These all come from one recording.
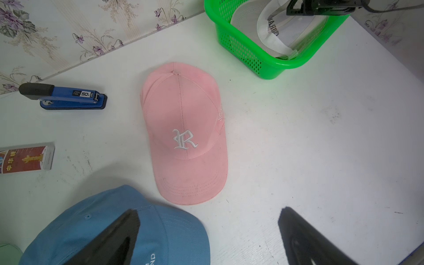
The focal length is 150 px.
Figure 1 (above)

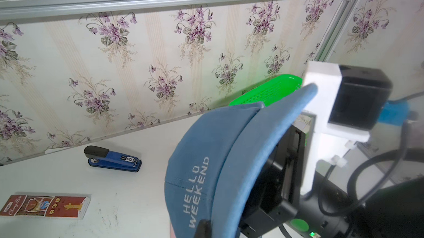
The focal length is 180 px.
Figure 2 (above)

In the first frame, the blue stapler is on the left.
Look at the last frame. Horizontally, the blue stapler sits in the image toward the left.
